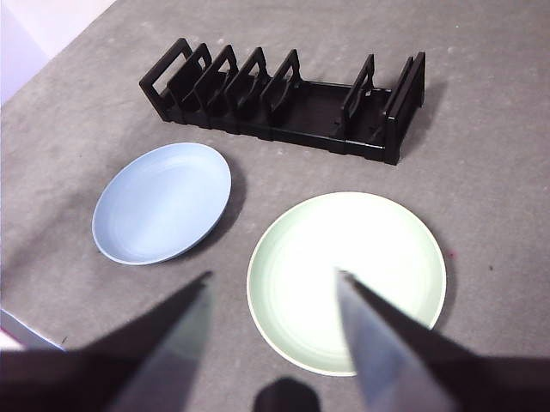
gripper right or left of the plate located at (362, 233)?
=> left
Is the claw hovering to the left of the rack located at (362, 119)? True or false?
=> true
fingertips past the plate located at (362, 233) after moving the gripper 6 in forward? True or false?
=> false
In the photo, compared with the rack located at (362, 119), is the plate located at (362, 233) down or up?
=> down
